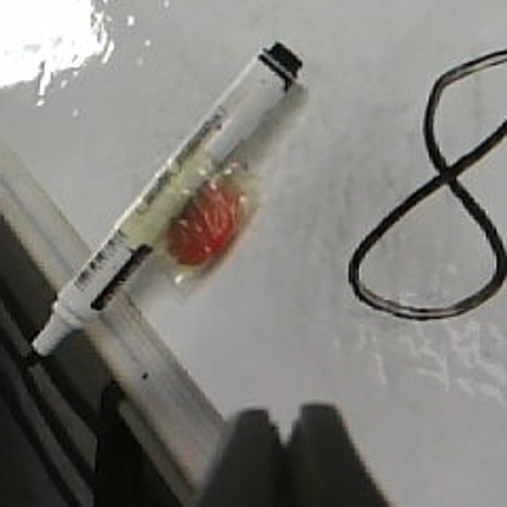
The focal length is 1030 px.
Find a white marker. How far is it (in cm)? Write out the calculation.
Position in the image: (263, 85)
Endpoints: (33, 352), (290, 52)
Size in pixels = √((290 - 33)² + (352 - 52)²) = 395 px
True size ≈ 13.3 cm
Distance = focal length × true size / size in pixels = 1030 × 13.3 / 395 = 34.7 cm
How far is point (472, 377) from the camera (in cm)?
27.5
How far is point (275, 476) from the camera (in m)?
0.093
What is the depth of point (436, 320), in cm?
28.8
